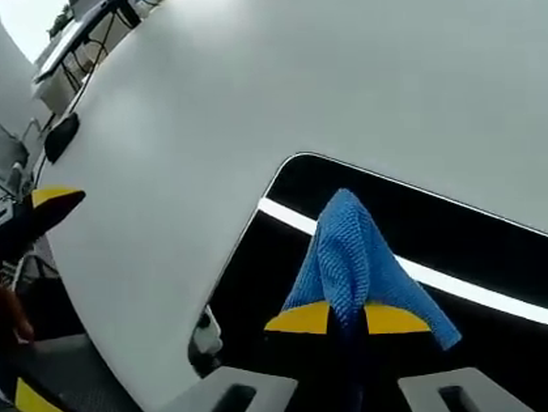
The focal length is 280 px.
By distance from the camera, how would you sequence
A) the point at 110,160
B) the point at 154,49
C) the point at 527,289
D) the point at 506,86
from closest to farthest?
the point at 527,289
the point at 506,86
the point at 110,160
the point at 154,49

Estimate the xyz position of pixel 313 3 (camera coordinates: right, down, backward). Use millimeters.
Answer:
(34, -239, -259)

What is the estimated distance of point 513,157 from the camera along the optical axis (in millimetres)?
119

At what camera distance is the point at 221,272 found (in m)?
0.163

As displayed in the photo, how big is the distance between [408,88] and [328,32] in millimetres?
111

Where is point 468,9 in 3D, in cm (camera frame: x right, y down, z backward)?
(19.3, -20.7, -17.7)

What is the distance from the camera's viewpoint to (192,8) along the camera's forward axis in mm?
397

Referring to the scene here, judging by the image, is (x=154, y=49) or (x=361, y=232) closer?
(x=361, y=232)

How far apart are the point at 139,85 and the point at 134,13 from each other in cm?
59.9

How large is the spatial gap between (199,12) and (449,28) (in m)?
0.387

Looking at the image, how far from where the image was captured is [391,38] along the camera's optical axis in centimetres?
19.2

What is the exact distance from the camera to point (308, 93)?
19.7 centimetres

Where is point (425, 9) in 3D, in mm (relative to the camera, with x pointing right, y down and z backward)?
(146, -202, -196)

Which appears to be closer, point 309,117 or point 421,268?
point 421,268

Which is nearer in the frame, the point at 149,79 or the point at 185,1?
the point at 149,79

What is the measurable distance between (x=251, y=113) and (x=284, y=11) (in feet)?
0.560

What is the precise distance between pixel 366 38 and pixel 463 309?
0.227 meters

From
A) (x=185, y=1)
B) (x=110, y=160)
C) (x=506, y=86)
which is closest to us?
(x=506, y=86)

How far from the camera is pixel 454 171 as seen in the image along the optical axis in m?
0.133

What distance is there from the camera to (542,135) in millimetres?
114

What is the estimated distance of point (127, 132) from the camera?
0.279 metres

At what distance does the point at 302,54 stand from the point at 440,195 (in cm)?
17.4

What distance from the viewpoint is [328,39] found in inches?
8.54
